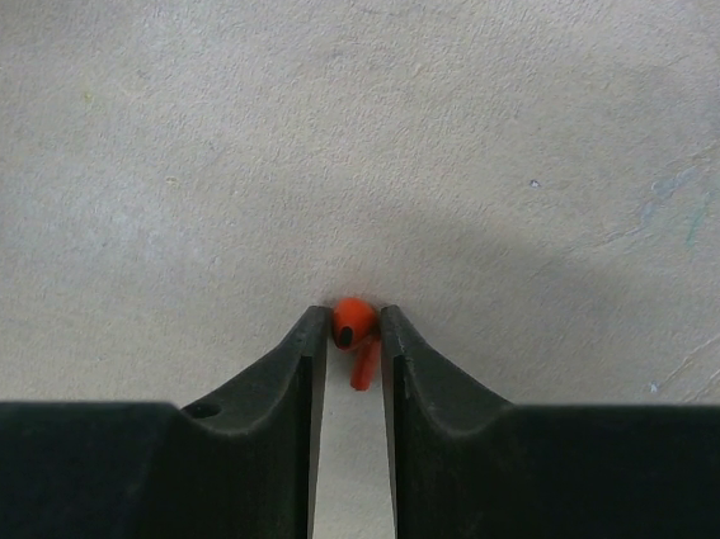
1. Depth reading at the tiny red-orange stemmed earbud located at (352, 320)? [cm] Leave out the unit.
14.7
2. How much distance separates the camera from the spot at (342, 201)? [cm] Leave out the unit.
14.0
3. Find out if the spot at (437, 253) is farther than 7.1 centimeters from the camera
Yes.
